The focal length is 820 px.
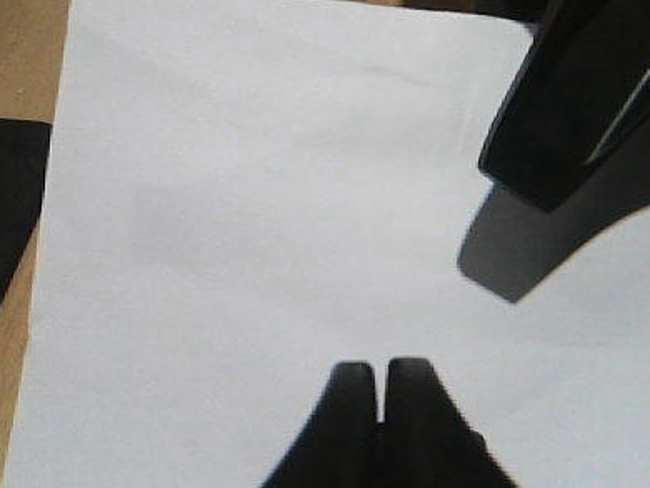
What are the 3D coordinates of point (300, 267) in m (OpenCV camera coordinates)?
(-0.009, 0.009, 0.301)

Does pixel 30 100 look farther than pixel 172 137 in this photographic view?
Yes

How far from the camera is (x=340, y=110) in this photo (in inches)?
12.07

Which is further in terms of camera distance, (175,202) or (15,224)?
(15,224)

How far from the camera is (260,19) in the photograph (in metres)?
0.316

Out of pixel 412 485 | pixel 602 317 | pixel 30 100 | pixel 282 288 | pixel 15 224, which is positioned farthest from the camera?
pixel 30 100

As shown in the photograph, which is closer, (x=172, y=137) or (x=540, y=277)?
(x=540, y=277)

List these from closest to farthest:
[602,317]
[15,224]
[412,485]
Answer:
[412,485], [602,317], [15,224]

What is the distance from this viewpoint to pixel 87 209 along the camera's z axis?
11.87 inches

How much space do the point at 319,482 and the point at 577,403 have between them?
200mm

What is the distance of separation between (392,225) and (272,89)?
70 mm

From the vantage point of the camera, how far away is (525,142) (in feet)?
0.609

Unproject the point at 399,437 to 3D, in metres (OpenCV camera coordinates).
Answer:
(0.009, 0.022, 0.095)

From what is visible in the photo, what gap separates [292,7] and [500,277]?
0.131 metres

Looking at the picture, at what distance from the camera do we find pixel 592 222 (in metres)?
0.290

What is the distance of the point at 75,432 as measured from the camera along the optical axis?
0.957 ft

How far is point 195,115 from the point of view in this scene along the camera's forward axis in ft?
1.016

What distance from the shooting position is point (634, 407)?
0.856 ft

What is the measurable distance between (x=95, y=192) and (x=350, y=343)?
0.352 feet

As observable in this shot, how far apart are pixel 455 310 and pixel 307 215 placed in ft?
0.211

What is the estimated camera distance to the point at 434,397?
103mm

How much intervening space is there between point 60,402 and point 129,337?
32 millimetres

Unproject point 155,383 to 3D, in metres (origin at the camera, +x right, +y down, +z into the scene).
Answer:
(-0.059, 0.049, 0.294)
